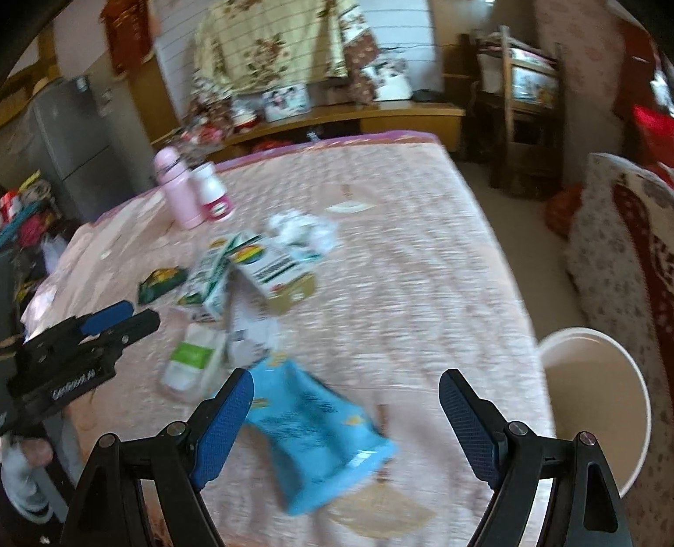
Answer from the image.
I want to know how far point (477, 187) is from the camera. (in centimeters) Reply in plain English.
Point (477, 187) has a depth from the camera of 125.2 cm.
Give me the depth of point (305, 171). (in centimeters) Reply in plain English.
The depth of point (305, 171) is 54.5 cm.
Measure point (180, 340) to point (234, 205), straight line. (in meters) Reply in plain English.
distance from point (180, 340) to point (234, 205) is roughly 0.307 m
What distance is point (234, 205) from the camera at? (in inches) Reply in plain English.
Relative to the camera, point (234, 205) sits at a depth of 19.4 in.
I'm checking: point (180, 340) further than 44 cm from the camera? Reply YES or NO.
NO
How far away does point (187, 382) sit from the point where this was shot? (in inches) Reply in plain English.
The camera is separated from point (187, 382) by 8.3 in.
